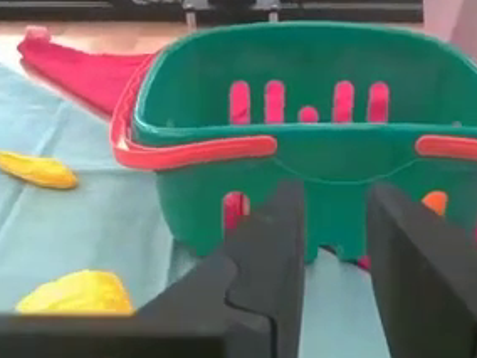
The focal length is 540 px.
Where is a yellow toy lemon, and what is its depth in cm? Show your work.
Location: (88, 293)
Endpoints: (31, 293), (126, 293)
Size in the image = 126 - 31 = 95 px
True size ~ 4.3 cm
Distance from the camera = focal length * true size / size in the image = 540 * 4.3 / 95 = 24.4 cm
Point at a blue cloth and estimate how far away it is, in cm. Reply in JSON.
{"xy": [32, 234], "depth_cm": 33.9}
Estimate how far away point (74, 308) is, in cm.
23.5
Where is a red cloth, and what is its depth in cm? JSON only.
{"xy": [93, 76], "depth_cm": 54.3}
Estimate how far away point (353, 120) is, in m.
0.420
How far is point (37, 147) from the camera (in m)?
0.430
